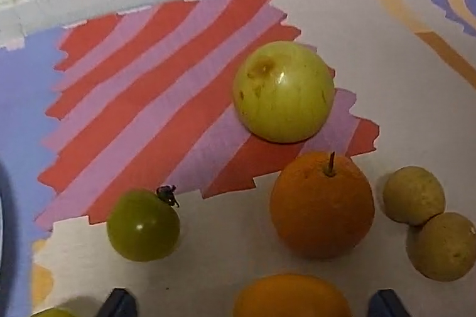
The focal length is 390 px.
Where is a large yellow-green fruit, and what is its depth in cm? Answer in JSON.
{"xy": [282, 86], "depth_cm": 16.3}
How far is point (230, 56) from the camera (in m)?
0.244
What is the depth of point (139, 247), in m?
0.140
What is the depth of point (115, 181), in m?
0.178
